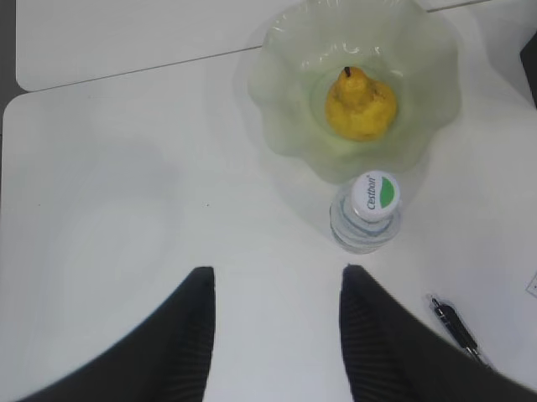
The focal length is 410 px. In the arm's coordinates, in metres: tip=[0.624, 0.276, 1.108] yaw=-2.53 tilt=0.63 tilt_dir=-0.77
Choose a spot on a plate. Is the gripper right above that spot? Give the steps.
Plate: at (284, 126)
Spot straight below the gripper: (314, 293)
Error right in the picture ≈ -0.028 m
Error up in the picture ≈ 0.180 m
Picture right, in the arm's axes = (cos(yaw), sin(yaw)) = (cos(-2.53), sin(-2.53)) = (-0.819, -0.574)
Picture up, in the arm's axes = (-sin(yaw), cos(yaw)) = (0.574, -0.819)
Move = error right * picture right + error up * picture up = -0.028 * (-0.819, -0.574) + 0.180 * (0.574, -0.819) = (0.126, -0.131) m
Goal = tip + move = (0.624, 0.276) + (0.126, -0.131) = (0.750, 0.145) m
Length of the move = sqrt(0.126^2 + (-0.131)^2) = 0.182 m
Lined up (within 0.02 m)? 0.182 >= 0.02, so no
